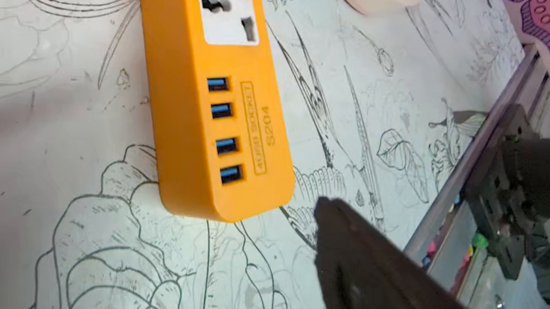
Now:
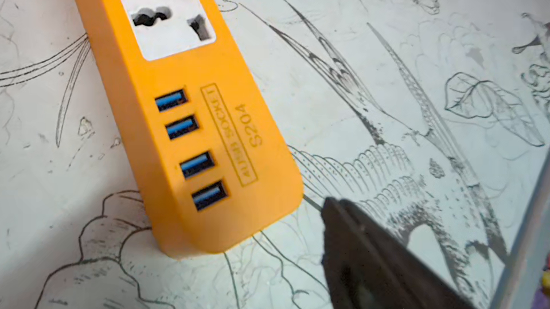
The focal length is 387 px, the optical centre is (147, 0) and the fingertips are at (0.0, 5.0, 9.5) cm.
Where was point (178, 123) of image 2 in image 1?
[219, 106]
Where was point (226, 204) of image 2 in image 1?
[242, 186]
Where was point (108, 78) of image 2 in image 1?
[155, 42]
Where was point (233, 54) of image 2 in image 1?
[269, 61]
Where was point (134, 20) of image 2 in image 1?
[202, 2]
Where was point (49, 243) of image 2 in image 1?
[77, 171]
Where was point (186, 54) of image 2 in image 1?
[235, 48]
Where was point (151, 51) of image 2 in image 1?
[211, 36]
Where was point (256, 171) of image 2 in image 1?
[266, 165]
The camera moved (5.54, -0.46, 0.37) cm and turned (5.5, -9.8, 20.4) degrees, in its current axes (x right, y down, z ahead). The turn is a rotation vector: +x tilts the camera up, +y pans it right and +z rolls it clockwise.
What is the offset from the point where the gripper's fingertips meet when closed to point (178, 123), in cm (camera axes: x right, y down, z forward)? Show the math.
Same point in image 1: (219, 106)
Lens distortion: small
With the camera's turn undone = (219, 106) rotated by (-5.5, 9.8, -20.4) degrees = (335, 106)
Parallax in x = 335 − 178 = 157 px
Pixels from centre = 335 − 147 = 188 px
Depth = (focal length × move right − pixels from centre × move ahead) / parallax = (387 × 5.54 − 188 × 0.37) / 157 = (2143.98 − 69.56) / 157 = 2074.42 / 157 = 13.2 cm
Right of the camera ≈ 1.1 cm
Down from the camera ≈ 4.0 cm
Offset = (right, down, depth) − fingertips = (1.1, 4.0, 13.2) − (0.0, 5.0, 9.5) = (1.1, -1.0, 3.7) cm
Would closing now pinch that exact spot? no
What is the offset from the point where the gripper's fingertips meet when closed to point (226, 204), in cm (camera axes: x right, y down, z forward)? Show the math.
Same point in image 1: (242, 186)
Lens distortion: small
With the camera's turn undone = (242, 186) rotated by (-5.5, 9.8, -20.4) degrees = (397, 186)
Parallax in x = 397 − 226 = 171 px
Pixels from centre = 397 − 147 = 250 px
Depth = (focal length × move right − pixels from centre × move ahead) / parallax = (387 × 5.54 − 250 × 0.37) / 171 = (2143.98 − 92.5) / 171 = 2051.48 / 171 = 12.0 cm
Right of the camera ≈ 2.5 cm
Down from the camera ≈ 6.0 cm
Offset = (right, down, depth) − fingertips = (2.5, 6.0, 12.0) − (0.0, 5.0, 9.5) = (2.5, 1.0, 2.5) cm
Would closing now pinch that exact spot? no
